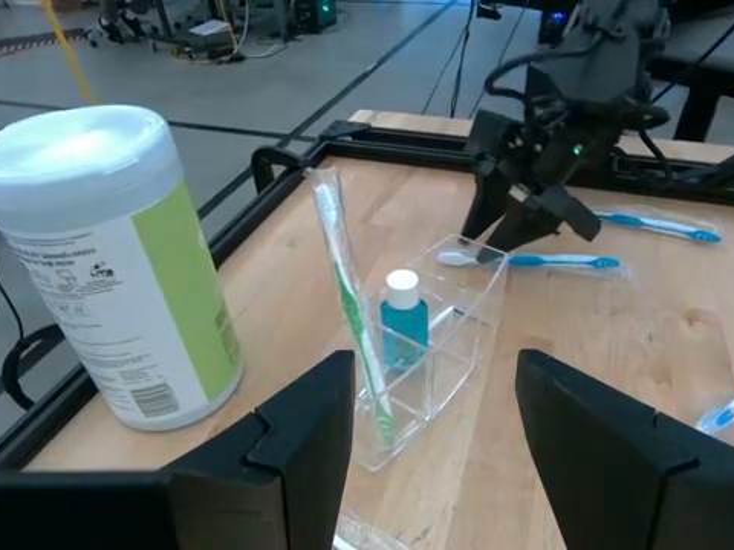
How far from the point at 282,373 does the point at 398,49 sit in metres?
4.111

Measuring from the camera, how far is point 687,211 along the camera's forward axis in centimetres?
55.7

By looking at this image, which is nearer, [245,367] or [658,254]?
[245,367]

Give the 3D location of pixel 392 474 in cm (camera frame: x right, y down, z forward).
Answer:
(1.8, 13.7, 33.6)

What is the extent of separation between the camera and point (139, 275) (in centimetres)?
29.4

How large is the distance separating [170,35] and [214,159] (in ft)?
7.416

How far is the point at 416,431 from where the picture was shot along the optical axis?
1.183 ft

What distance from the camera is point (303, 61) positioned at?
3993mm

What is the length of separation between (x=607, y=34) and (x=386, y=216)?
0.298 metres

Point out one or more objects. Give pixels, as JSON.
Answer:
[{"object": "green toothbrush", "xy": [352, 306]}]

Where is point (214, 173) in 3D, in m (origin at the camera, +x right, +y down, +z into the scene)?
(-0.785, -0.526, 2.605)

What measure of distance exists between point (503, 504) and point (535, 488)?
1.01 inches

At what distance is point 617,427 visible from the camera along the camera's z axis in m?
0.067

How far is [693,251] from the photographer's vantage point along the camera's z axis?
0.502m

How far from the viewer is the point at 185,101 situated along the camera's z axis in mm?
3428

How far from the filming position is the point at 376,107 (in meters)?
3.155

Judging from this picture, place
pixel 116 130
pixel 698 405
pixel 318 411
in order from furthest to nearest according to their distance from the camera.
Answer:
pixel 698 405 → pixel 116 130 → pixel 318 411

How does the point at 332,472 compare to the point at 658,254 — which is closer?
the point at 332,472
